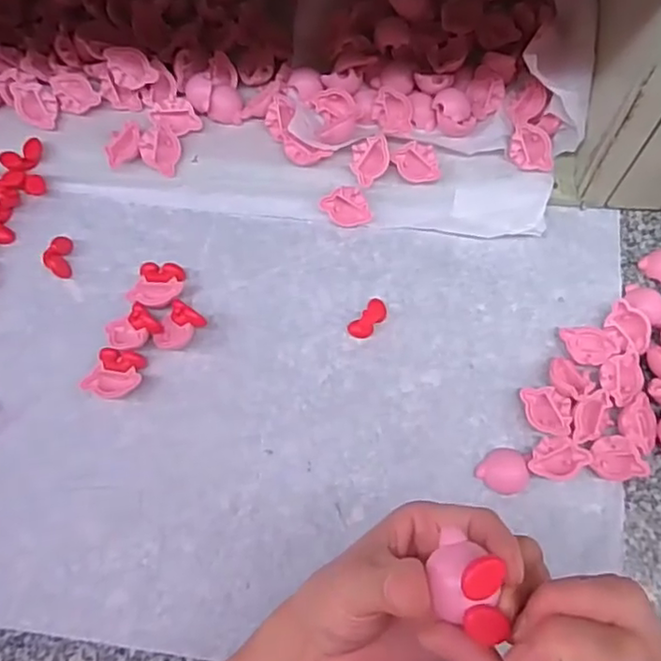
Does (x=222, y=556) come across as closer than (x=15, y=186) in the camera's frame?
Yes

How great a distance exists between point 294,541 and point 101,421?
0.152m

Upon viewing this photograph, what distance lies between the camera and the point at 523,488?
37.8 cm

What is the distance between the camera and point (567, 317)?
0.418 metres

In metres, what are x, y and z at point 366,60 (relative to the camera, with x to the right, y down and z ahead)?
(0.028, -0.200, 0.444)

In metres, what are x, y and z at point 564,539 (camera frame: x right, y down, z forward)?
(0.149, 0.133, 0.377)

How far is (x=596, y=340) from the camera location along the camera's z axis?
39.9 cm

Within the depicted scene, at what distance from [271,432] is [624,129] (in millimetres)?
292

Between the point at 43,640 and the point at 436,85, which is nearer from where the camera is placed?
the point at 43,640

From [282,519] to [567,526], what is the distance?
0.182 meters

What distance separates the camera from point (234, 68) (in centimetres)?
46.6

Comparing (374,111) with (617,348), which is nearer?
(617,348)

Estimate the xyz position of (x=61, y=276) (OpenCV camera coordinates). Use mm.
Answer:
(-193, -39, 451)

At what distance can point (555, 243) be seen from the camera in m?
0.434

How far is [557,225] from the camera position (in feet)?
1.442

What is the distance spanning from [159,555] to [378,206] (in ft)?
0.919

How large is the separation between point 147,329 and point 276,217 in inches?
4.89

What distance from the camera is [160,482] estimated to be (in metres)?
0.405

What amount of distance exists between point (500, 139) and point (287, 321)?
20.1 cm

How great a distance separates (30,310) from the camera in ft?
1.477

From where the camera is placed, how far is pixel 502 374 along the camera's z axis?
410 mm
